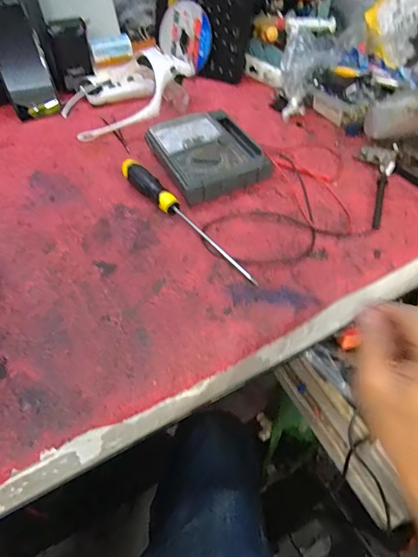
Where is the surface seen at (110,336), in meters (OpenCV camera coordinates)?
(-0.094, 0.055, 0.376)

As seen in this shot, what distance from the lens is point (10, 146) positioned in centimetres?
59.7

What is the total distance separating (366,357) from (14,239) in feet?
1.30

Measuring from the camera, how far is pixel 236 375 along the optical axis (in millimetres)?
418

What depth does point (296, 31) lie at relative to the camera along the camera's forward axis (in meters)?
0.62

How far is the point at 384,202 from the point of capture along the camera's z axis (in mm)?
485

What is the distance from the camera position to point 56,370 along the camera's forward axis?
14.04 inches

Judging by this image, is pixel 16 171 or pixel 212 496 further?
pixel 16 171

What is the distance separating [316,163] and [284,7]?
0.31m

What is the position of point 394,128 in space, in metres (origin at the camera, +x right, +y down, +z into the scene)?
(0.236, -0.192, 0.503)

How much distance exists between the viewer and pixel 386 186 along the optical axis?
0.50 metres

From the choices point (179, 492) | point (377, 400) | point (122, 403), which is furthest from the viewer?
point (179, 492)

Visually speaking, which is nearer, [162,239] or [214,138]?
[162,239]

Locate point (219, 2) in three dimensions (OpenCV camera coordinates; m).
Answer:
(0.017, -0.447, 0.639)

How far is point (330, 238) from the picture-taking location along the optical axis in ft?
1.47

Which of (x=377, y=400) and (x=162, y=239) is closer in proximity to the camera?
(x=377, y=400)

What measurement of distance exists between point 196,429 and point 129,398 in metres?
0.28

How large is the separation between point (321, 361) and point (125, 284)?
0.25 metres

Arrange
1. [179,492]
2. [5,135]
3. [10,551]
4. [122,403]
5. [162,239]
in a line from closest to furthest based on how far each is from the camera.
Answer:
[122,403], [162,239], [179,492], [5,135], [10,551]

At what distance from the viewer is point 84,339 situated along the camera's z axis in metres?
0.38

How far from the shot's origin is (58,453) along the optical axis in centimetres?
32.9

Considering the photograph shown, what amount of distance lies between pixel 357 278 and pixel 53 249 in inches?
13.18

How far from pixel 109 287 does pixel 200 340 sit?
11.7cm
